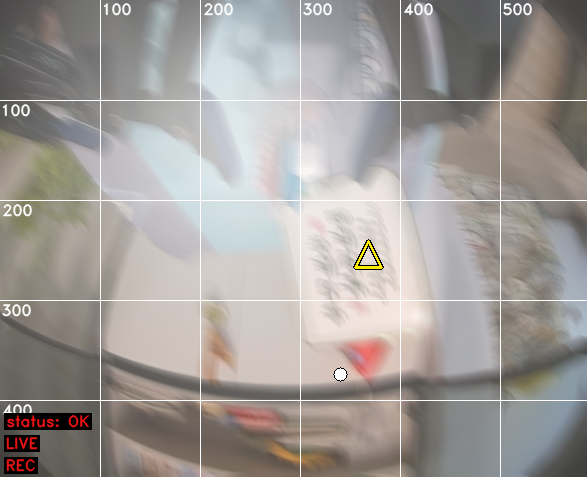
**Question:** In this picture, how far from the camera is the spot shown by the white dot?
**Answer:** ~48.2 cm.

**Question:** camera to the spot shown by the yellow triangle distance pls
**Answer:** ~30.0 cm.

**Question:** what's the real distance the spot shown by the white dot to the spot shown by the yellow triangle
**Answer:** ~37.1 cm.

